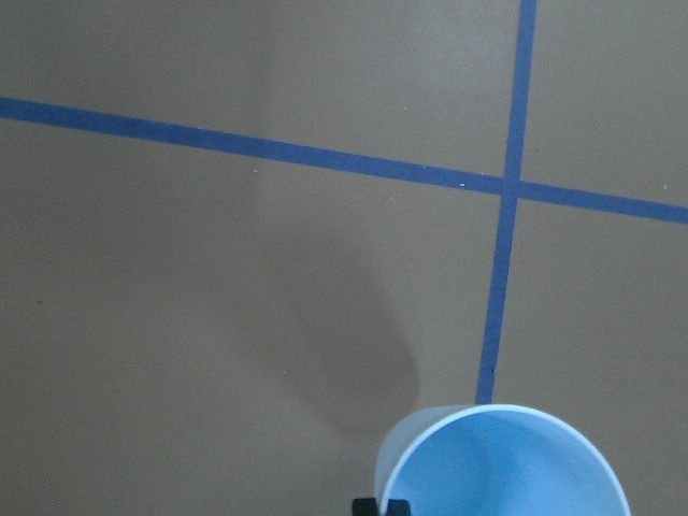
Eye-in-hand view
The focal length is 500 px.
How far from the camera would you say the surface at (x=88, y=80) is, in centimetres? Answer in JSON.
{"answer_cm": 25}

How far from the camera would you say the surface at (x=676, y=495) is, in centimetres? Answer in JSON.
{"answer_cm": 30}

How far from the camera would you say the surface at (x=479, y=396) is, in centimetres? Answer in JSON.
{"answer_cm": 28}

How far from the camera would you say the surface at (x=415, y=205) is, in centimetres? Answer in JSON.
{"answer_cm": 28}

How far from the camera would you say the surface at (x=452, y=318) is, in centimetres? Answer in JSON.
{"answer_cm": 28}

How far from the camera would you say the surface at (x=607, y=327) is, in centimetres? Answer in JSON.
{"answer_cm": 29}

